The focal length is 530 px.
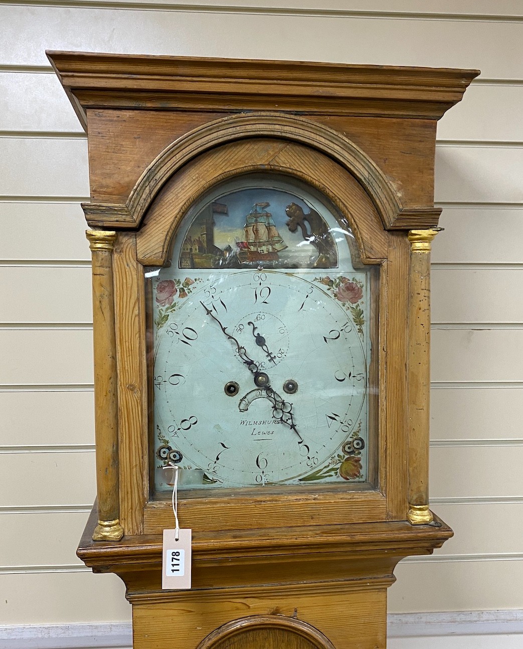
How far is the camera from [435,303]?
1.50 metres

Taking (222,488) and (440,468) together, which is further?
(440,468)

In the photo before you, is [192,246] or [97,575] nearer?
[192,246]

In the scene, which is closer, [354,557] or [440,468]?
[354,557]

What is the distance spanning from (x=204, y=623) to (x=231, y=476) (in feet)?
1.02

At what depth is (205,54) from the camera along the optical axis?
1.40 m

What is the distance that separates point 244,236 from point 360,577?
73 centimetres

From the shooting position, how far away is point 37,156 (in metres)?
1.39

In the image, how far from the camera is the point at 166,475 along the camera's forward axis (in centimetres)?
101

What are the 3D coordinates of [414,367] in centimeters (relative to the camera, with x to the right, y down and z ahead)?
(29, 8, 101)

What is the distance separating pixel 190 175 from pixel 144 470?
1.80 ft

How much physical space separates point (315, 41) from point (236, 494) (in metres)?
1.18

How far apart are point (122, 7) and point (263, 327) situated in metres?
0.98

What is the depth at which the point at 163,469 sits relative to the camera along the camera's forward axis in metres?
1.01

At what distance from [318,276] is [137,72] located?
1.58 feet

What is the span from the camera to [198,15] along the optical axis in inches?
55.2

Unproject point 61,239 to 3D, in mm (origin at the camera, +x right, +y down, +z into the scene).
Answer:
(-531, -225, 1410)

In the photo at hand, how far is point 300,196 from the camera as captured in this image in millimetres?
1018

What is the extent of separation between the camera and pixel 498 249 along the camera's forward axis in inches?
59.2

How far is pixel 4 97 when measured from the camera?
1383mm

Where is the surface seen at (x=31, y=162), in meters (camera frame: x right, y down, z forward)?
(-0.60, -0.43, 1.39)
